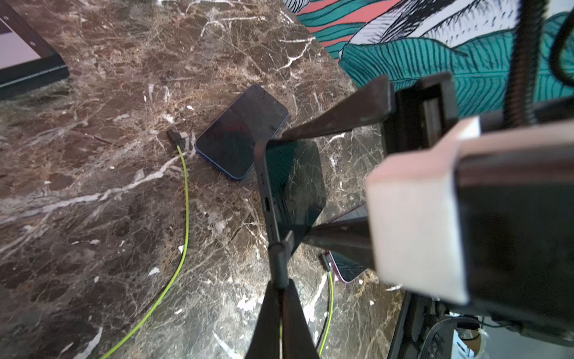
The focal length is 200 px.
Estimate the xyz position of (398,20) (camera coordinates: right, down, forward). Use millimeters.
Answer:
(233, -311, 425)

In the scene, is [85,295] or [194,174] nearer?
[85,295]

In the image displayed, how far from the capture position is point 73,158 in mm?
187

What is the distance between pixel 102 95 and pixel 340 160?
0.330m

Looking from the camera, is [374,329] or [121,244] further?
[374,329]

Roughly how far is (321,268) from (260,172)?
0.632 feet

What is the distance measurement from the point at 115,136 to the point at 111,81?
0.227 feet

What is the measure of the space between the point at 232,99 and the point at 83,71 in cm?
16.7

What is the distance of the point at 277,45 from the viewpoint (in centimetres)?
39.6

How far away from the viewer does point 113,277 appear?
0.171 metres

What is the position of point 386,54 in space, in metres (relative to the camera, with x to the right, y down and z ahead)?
(0.228, -0.270, 0.471)

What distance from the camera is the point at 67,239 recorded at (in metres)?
0.166

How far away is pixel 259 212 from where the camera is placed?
25.1 cm

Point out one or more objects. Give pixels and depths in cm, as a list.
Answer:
- blue phone (243, 133): 27.2 cm
- black angled earphone plug (280, 262): 8.0 cm

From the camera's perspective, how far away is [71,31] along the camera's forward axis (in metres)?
0.228

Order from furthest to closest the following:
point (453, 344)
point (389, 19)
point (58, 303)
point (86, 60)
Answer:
1. point (389, 19)
2. point (453, 344)
3. point (86, 60)
4. point (58, 303)

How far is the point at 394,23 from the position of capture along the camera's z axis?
1.417 ft

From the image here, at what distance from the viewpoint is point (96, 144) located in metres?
0.200
